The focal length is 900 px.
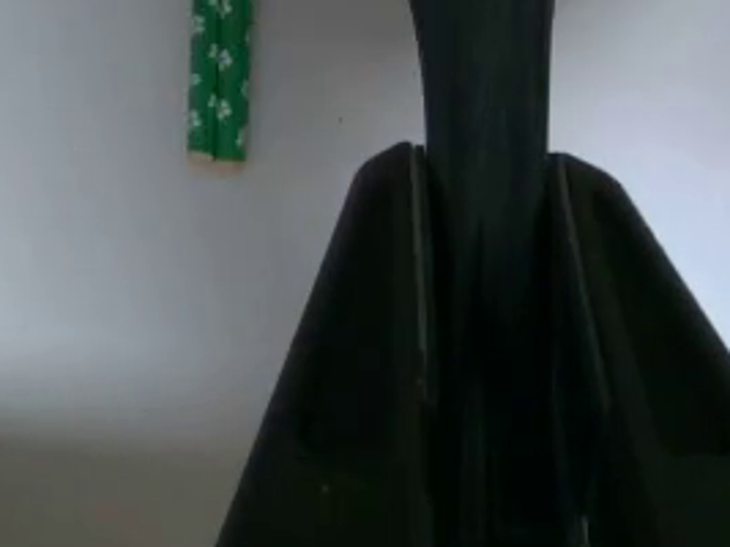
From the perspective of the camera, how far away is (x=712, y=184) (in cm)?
21.1

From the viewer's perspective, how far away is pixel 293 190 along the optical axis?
0.22 metres

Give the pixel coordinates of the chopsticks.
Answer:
(222,15)

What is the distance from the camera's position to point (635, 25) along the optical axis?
20.2 centimetres

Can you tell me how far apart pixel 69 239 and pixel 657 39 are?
155 mm

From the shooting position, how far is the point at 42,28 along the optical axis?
0.22 meters

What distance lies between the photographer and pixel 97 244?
0.767 ft

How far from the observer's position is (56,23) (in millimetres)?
216

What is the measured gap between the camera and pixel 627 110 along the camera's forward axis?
0.21m

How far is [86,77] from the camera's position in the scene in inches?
8.66

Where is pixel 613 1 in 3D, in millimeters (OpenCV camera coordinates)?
(58, -64, 201)

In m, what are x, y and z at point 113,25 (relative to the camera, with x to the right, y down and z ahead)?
(-0.060, -0.060, 0.215)
